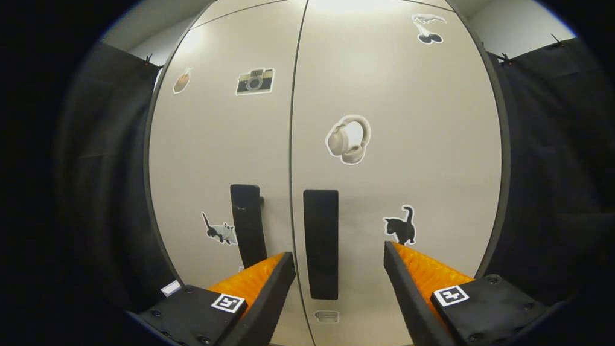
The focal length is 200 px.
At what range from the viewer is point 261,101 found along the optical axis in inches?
8.27

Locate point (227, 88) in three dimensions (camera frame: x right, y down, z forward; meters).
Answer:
(-0.110, -0.123, 0.217)

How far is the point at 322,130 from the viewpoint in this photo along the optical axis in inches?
7.87

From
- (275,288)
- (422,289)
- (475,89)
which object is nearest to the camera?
(422,289)

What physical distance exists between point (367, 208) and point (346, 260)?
0.258 ft

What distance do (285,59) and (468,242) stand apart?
0.360 meters

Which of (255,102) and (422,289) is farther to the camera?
(255,102)

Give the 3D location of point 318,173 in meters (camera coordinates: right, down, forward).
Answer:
(0.011, 0.001, 0.204)

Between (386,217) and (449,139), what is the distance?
12.7 cm

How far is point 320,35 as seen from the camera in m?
0.192

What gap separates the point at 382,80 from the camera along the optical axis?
0.606ft

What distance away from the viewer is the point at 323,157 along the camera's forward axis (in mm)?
202

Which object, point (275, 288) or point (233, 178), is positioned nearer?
point (275, 288)

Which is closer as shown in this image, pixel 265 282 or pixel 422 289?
pixel 422 289

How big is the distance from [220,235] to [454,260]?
1.043ft

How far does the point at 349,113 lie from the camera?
0.637 feet

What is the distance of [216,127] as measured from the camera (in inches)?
8.72

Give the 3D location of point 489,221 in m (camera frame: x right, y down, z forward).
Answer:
(0.239, 0.078, 0.166)

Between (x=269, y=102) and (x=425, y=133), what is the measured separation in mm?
183

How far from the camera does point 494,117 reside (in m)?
0.155

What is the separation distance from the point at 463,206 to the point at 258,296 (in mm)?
237

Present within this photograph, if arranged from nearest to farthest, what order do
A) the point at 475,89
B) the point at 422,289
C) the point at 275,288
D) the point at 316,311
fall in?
the point at 422,289
the point at 275,288
the point at 475,89
the point at 316,311

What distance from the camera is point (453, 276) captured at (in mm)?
71
